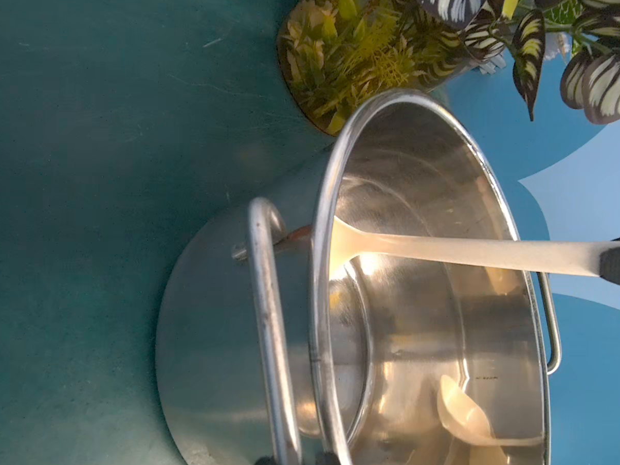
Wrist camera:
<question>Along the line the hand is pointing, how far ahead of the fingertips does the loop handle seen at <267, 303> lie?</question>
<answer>Around 2.8 cm to go.</answer>
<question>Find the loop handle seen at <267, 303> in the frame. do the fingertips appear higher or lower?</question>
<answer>The fingertips are lower in the frame.</answer>
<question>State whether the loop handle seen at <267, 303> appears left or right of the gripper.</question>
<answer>Going by the photo, left.</answer>
